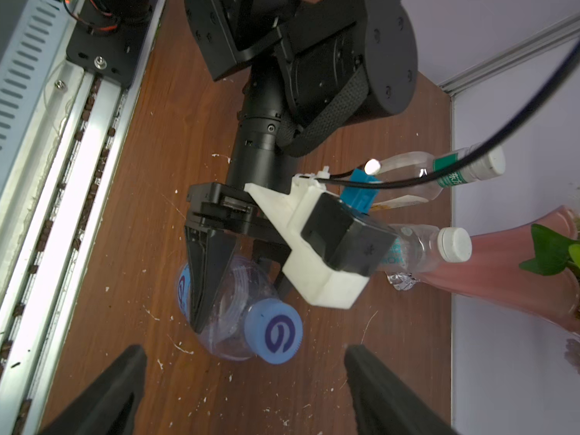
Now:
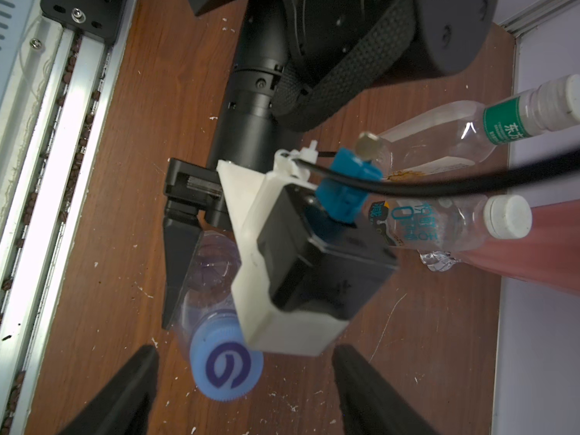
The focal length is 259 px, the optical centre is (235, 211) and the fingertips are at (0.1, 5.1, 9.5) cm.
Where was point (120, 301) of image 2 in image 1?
[129, 324]
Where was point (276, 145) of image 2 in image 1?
[281, 170]
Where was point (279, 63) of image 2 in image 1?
[278, 112]
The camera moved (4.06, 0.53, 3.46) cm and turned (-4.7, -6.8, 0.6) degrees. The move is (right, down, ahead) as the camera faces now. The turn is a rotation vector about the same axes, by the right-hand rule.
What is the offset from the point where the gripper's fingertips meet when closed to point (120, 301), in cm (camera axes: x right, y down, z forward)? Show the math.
Match in image 1: (129, 324)
Lens distortion: small
Corrected for the turn = (129, 324) rotated by (4.7, 6.8, -0.6) degrees = (167, 297)
Disparity in x = 167 - 120 = 47 px
Pixels from centre = 167 - 235 = -68 px
Depth = (focal length * move right - pixels from centre * move ahead) / disparity = (259 * 4.06 - (-68) * 3.46) / 47 = (1051.54 - (-235.28)) / 47 = 1286.82 / 47 = 27.4 cm
Right of the camera ~ -12.2 cm
Down from the camera ~ 8.9 cm
Offset = (right, down, depth) - fingertips = (-12.2, 8.9, 27.4) - (0.1, 5.1, 9.5) = (-12.3, 3.8, 17.9) cm
Between the fingers? no
